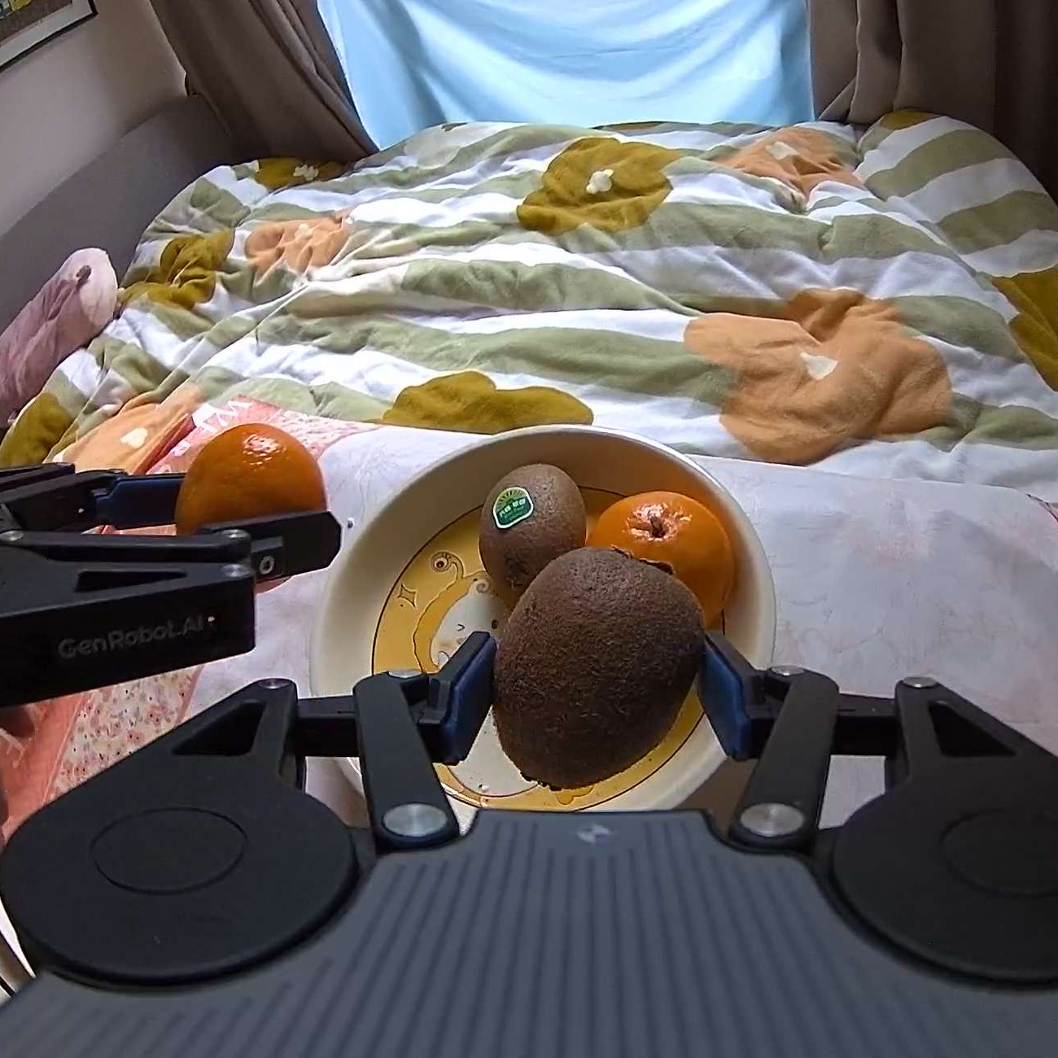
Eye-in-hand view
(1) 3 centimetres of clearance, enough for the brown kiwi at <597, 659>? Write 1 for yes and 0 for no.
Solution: 0
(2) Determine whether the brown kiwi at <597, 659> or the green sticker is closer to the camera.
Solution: brown kiwi
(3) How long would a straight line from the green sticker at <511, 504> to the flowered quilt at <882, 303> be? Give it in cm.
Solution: 55.0
